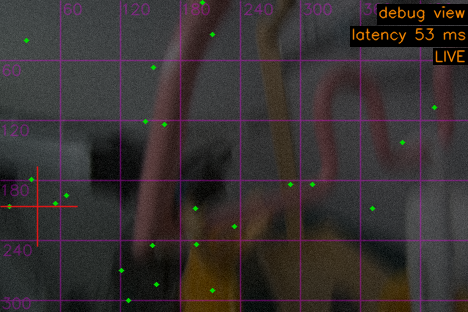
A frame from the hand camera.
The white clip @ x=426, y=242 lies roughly 78 mm from the fingertips.
